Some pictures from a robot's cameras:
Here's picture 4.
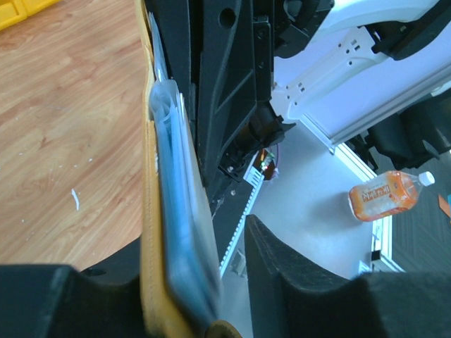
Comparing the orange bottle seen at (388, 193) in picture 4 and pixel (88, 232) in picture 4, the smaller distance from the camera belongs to pixel (88, 232) in picture 4.
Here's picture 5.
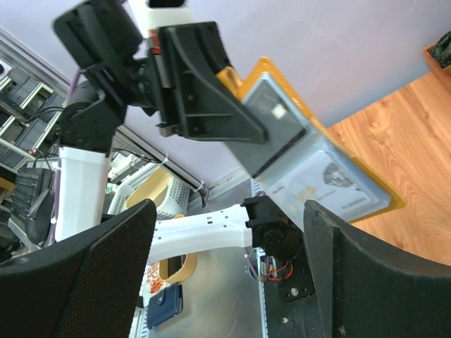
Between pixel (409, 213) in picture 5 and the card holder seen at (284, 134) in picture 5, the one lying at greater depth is pixel (409, 213) in picture 5.
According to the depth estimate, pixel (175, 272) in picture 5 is 792 millimeters from the camera.
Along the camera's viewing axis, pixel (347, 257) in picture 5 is 87 millimeters out.
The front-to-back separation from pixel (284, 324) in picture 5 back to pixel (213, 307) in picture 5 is 130 millimeters.
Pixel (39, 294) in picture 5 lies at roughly 66 millimeters from the camera.
